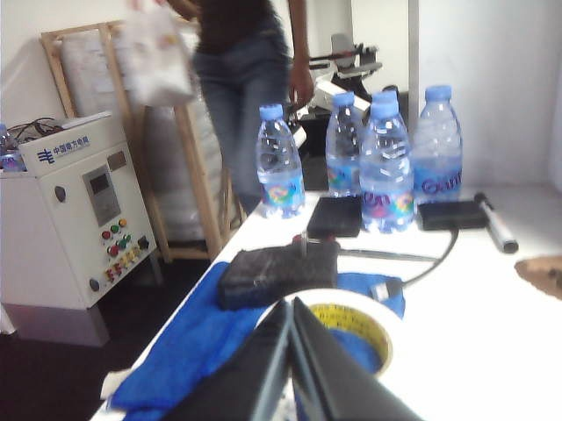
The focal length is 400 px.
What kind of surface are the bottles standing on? They are standing on a white tabletop.
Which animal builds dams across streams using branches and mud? The beaver
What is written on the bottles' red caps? The caps are blue, not red.
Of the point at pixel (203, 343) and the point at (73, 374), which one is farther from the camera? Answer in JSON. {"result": "point at (73, 374)"}
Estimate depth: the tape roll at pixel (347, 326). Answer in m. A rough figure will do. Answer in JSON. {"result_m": 0.33}
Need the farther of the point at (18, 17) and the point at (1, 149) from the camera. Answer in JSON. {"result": "point at (18, 17)"}
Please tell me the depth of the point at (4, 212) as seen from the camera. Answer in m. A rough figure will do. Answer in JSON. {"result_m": 1.42}
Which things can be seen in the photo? There are water bottles, a roll of tape, a blue cloth, some black devices, a cable, a control cabinet and a person.
